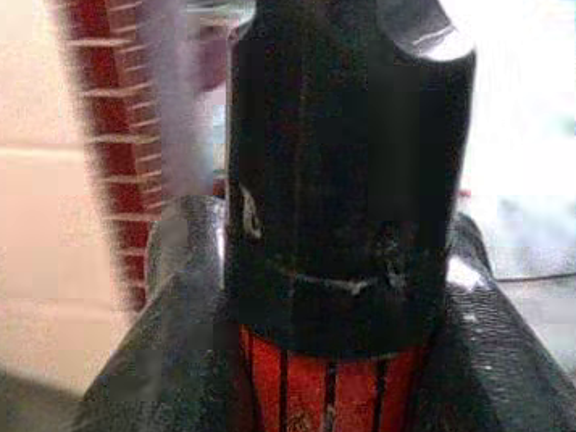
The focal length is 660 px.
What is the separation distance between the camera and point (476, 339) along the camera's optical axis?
2.57 inches

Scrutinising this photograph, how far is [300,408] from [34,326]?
83.1 cm

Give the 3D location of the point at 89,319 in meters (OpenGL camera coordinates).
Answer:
(-0.244, -0.128, -0.796)

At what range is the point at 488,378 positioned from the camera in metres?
0.06

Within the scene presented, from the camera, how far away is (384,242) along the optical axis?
0.06m

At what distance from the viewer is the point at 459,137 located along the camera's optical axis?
5.9cm

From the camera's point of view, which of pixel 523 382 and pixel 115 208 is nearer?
pixel 523 382

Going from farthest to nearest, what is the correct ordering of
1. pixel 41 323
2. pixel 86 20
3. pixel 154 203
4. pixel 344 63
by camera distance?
pixel 41 323
pixel 154 203
pixel 86 20
pixel 344 63

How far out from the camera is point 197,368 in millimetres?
62

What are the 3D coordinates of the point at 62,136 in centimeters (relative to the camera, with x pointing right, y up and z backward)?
(-21.9, 7.7, -62.8)

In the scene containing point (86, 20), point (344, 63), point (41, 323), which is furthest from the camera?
point (41, 323)

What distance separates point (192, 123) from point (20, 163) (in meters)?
0.18

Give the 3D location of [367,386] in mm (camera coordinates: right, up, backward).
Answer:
(8, -17, -67)

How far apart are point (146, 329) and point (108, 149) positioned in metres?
0.58

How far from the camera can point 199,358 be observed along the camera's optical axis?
2.48 inches

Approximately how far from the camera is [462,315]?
0.224ft

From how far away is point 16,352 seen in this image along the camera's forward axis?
2.819 feet

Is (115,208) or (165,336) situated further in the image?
(115,208)

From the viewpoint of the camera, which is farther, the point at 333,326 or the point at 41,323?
the point at 41,323

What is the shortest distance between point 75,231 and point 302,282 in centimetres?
68.5

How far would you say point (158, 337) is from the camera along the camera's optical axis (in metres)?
0.07

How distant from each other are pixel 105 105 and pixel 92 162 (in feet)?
0.23
